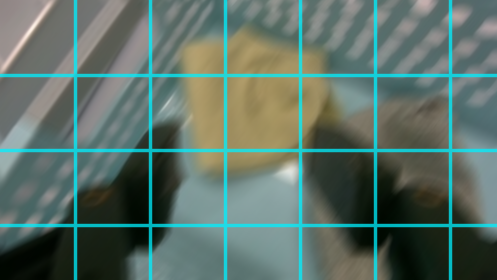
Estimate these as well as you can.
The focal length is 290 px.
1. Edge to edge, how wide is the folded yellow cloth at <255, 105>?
about 86 millimeters
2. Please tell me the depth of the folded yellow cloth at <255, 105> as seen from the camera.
about 184 millimeters
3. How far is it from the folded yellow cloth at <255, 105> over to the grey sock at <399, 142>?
about 82 millimeters
